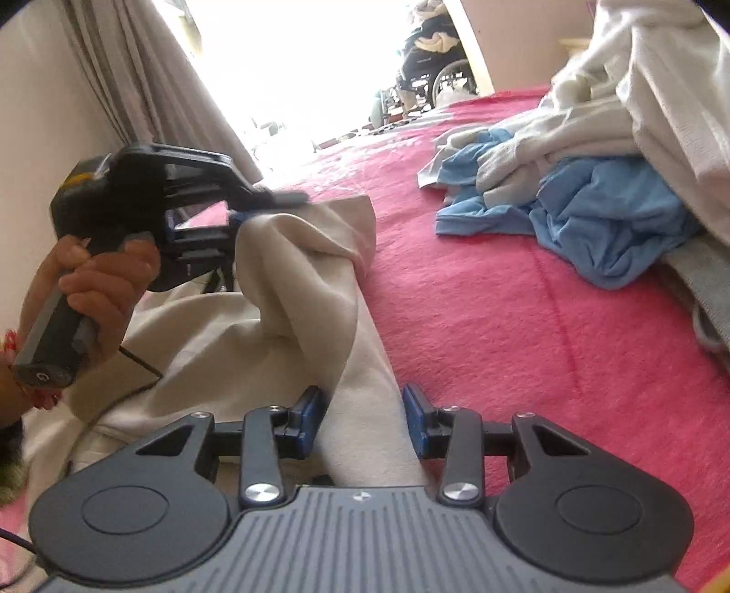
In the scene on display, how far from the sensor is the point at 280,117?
1799mm

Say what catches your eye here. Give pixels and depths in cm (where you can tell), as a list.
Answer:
- crumpled blue garment [612,219]: 15.1 cm
- bed [524,319]: 16.8 cm
- beige zip-up jacket [283,329]

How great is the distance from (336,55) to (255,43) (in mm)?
686

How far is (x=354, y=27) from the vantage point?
198.7cm

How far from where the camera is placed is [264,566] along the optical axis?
38 millimetres

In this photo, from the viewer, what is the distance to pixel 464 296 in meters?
0.200

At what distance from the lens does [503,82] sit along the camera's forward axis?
45.76 inches

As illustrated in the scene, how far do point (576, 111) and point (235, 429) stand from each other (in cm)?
25.7

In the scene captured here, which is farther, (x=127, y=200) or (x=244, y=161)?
(x=244, y=161)

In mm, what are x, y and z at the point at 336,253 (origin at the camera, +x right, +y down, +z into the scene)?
(-15, -32, 180)

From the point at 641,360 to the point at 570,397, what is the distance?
43 millimetres

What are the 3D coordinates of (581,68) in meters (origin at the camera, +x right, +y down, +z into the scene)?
(0.175, -0.198, 0.176)

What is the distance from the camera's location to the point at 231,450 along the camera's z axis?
0.082 m

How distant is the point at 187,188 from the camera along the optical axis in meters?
0.180

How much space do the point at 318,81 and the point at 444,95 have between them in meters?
1.391

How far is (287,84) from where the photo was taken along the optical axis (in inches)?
90.46

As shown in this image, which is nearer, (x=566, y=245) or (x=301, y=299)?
(x=301, y=299)

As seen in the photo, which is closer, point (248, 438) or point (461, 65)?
point (248, 438)
